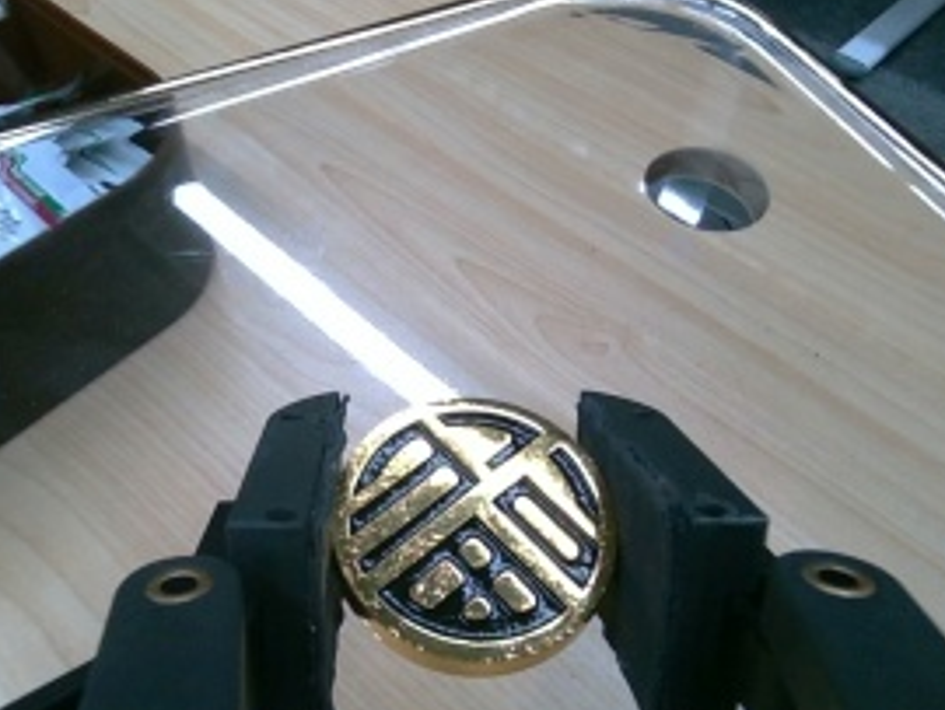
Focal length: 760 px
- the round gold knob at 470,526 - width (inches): 1.2
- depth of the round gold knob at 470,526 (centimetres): 8.7
